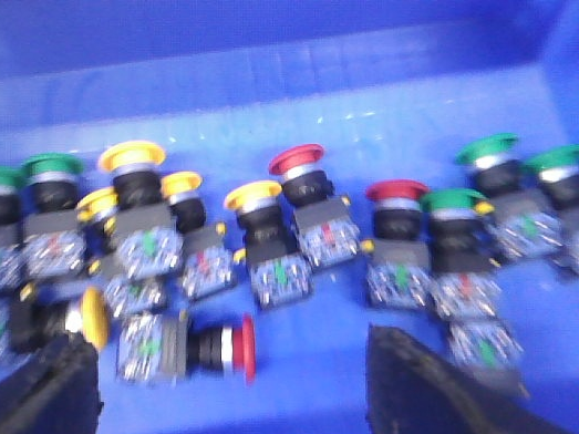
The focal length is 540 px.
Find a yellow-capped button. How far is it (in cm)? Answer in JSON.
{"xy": [132, 152], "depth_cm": 31.1}
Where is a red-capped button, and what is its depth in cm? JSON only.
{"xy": [304, 154], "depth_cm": 33.9}
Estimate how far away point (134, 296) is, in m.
0.314
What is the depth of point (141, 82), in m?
0.388
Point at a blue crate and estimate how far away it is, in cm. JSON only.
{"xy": [388, 82], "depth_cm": 38.4}
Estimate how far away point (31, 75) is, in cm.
38.9
